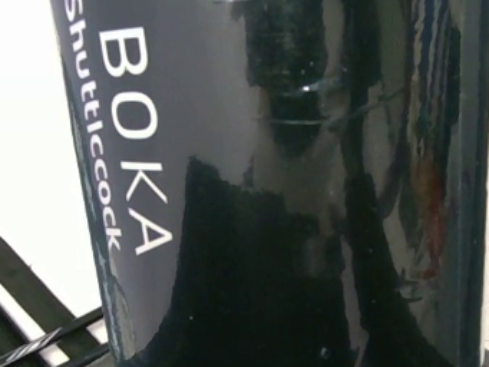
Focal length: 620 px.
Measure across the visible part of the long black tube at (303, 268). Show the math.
Actual span ~ 5.9 cm
Edges: (98, 268), (482, 268)
Span in pixels = 482 - 98 = 384 px
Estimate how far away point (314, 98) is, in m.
0.076
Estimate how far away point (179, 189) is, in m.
0.081
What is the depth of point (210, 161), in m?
0.079
